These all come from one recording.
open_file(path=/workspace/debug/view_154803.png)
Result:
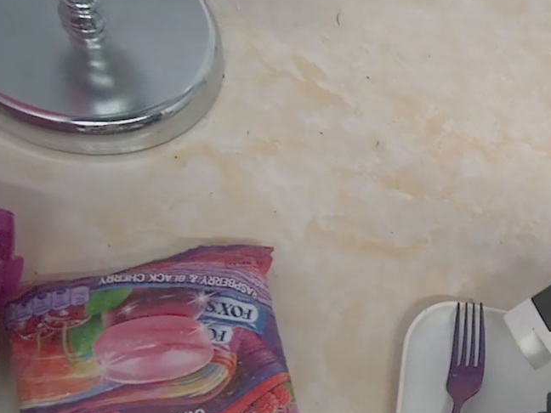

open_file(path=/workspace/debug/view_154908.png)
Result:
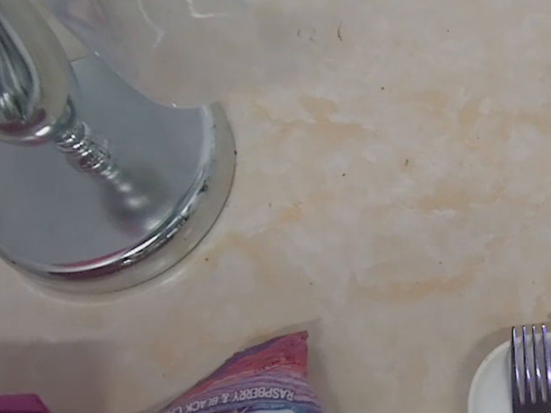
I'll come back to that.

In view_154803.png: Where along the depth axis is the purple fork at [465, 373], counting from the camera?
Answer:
Roughly 33.2 centimeters from the viewpoint.
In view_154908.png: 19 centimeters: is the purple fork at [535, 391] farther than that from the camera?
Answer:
yes
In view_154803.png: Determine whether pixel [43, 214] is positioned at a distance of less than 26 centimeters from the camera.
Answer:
no
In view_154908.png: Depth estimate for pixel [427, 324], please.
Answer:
Estimated at 30.7 centimeters.
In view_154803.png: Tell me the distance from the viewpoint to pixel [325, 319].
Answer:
Pixel [325, 319] sits about 35.9 centimeters away.
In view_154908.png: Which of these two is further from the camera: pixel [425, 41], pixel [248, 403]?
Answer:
The more distant is pixel [425, 41].
